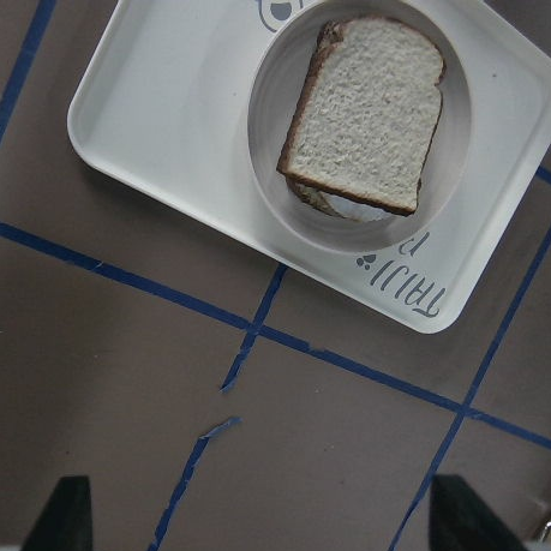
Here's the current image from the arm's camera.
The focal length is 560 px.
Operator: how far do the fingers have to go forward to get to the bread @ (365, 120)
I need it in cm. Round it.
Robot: The bread @ (365, 120) is 27cm ahead.
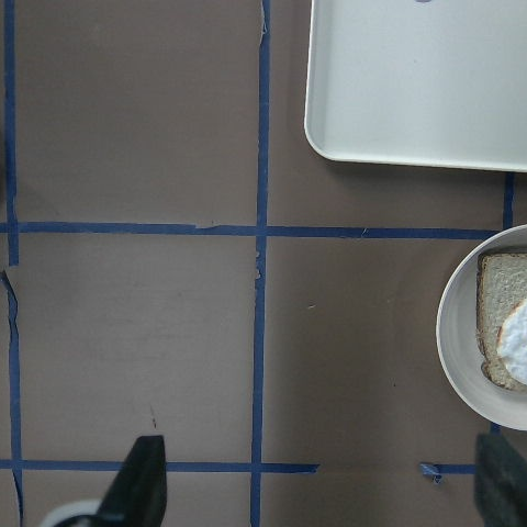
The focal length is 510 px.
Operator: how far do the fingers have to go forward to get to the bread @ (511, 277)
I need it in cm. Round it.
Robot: The bread @ (511, 277) is 32cm ahead.
